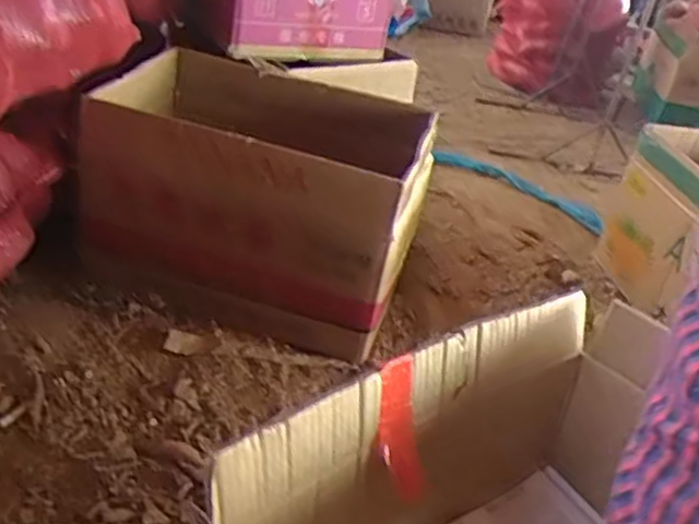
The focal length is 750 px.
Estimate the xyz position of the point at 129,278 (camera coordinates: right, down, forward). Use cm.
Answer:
(-30.1, 2.3, 102.4)

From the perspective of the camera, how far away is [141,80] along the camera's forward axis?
981 mm

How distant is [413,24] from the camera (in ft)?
8.831

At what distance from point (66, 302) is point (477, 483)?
1.951 feet

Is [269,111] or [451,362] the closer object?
[451,362]

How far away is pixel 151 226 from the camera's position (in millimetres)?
985

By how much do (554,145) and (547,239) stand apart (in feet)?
1.905

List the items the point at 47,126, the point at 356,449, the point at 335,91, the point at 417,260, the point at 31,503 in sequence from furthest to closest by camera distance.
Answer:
the point at 417,260 > the point at 335,91 > the point at 47,126 > the point at 31,503 > the point at 356,449

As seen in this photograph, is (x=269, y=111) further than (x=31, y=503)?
Yes

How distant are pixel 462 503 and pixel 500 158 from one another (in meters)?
1.190

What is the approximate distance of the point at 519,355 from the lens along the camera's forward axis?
2.316 feet

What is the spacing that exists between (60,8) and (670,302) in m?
0.985

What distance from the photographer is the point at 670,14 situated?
2.273 metres

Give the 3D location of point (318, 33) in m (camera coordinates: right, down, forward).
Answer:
(-0.050, -0.366, 1.197)

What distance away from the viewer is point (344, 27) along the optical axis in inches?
47.98

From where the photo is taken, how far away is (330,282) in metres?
0.973

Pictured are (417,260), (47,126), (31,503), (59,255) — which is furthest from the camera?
(417,260)

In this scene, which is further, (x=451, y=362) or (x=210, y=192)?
(x=210, y=192)

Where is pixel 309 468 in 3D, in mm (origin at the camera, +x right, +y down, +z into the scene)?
(-29, 153, 552)

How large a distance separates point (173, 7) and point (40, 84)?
0.373 meters

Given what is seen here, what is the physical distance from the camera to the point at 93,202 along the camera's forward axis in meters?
1.012

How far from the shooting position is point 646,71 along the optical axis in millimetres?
2294

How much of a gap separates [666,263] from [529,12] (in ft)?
4.506
